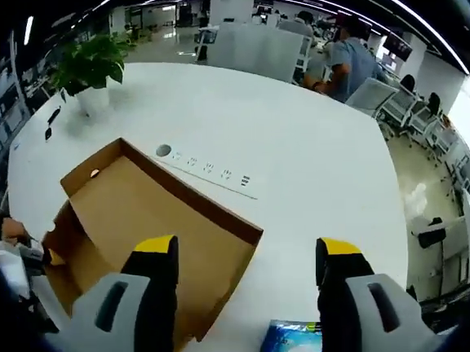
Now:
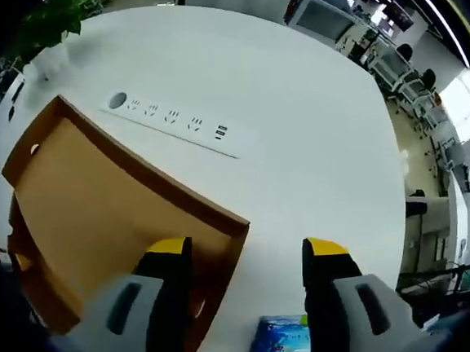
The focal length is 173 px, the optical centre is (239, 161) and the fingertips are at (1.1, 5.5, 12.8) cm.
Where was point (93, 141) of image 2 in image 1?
[155, 178]
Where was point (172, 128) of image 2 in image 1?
[209, 176]
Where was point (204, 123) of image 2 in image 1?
[233, 174]
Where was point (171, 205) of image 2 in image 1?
[212, 223]
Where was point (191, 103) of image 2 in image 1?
[220, 154]
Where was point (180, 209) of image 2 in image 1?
[218, 225]
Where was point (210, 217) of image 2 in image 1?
[239, 231]
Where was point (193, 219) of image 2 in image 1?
[228, 233]
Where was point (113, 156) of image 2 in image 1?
[169, 188]
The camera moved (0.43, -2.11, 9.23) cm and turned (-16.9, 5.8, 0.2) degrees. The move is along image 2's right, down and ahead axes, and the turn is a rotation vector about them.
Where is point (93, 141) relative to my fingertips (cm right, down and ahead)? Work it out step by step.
In image 1: (155, 178)
Lens distortion: too large to triangulate
Estimated depth ≈ 14.1 cm
Right of the camera ≈ -16.5 cm
Down from the camera ≈ -2.3 cm
Offset = (right, down, depth) − fingertips = (-16.5, -2.3, 14.1) − (1.1, 5.5, 12.8) = (-17.6, -7.8, 1.3) cm
Between the fingers? no
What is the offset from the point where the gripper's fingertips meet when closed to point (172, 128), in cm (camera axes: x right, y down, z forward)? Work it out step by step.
In image 1: (209, 176)
Lens distortion: too large to triangulate
Estimated depth ≈ 24.9 cm
Right of the camera ≈ -10.4 cm
Down from the camera ≈ -5.2 cm
Offset = (right, down, depth) − fingertips = (-10.4, -5.2, 24.9) − (1.1, 5.5, 12.8) = (-11.5, -10.7, 12.1) cm
Between the fingers? no
